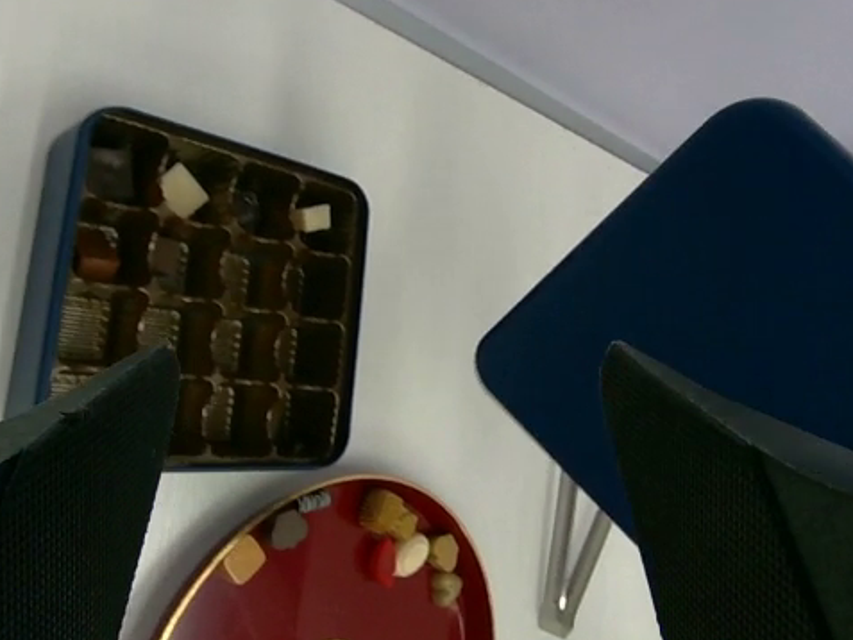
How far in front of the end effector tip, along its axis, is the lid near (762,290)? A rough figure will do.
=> ~8 cm
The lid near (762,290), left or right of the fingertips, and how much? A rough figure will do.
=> right by 13 cm
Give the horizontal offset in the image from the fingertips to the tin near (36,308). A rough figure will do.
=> left by 18 cm
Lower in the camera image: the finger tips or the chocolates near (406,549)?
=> the chocolates near (406,549)
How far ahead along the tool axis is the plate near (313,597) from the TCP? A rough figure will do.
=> ~5 cm
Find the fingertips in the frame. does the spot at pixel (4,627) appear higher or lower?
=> lower
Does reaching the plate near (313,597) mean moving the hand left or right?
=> left
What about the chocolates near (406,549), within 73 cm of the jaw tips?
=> yes
